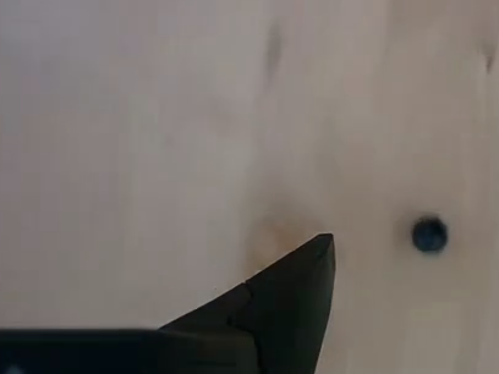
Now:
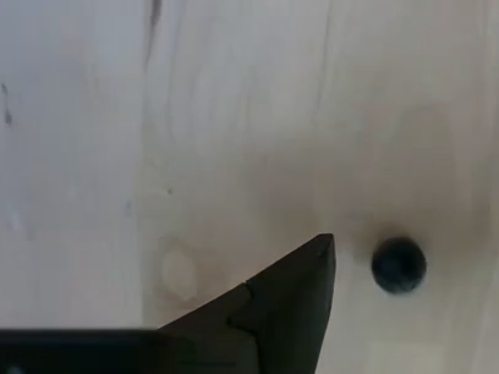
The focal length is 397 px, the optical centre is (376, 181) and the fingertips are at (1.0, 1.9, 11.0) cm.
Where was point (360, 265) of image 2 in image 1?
[401, 232]
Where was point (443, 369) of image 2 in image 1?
[462, 319]
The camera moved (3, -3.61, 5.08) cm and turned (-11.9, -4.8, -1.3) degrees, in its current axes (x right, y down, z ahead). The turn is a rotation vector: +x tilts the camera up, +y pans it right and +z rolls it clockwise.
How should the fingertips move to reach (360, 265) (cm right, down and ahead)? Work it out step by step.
Match in image 1: (401, 232)
Lens distortion: small
With the camera's turn undone = (401, 232) rotated by (11.9, 4.8, 1.3) degrees = (434, 150)
Shift in y = 150 − 265 = -115 px
Pixels from centre = 150 − 181 = -31 px
Depth = (focal length × move down − pixels from centre × move ahead) / shift = (397 × (-3.61) − (-31) × 5.08) / (-115) = (-1433.17 − (-157.48)) / (-115) = -1275.69 / (-115) = 11.1 cm
Right of the camera = (x − centre x) × depth / focal length = (360 − 376) × 11.1 / 397 = -0.4 cm
Down from the camera = (y − centre y) × depth / focal length = (265 − 181) × 11.1 / 397 = 2.3 cm
Offset = (right, down, depth) − fingertips = (-0.4, 2.3, 11.1) − (1.0, 1.9, 11.0) = (-1.4, 0.4, 0.1) cm
Would the fingertips close on that exact spot? yes
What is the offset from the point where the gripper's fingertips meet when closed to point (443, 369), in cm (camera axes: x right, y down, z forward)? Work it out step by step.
Match in image 1: (462, 319)
Lens distortion: small
With the camera's turn undone = (462, 319) rotated by (11.9, 4.8, 1.3) degrees = (490, 236)
Shift in y = 236 − 369 = -133 px
Pixels from centre = 236 − 181 = 55 px
Depth = (focal length × move down − pixels from centre × move ahead) / shift = (397 × (-3.61) − 55 × 5.08) / (-133) = (-1433.17 − 279.4) / (-133) = -1712.57 / (-133) = 12.9 cm
Right of the camera = (x − centre x) × depth / focal length = (443 − 376) × 12.9 / 397 = 2.2 cm
Down from the camera = (y − centre y) × depth / focal length = (369 − 181) × 12.9 / 397 = 6.1 cm
Offset = (right, down, depth) − fingertips = (2.2, 6.1, 12.9) − (1.0, 1.9, 11.0) = (1.2, 4.2, 1.9) cm
Would the fingertips close on that exact spot? no
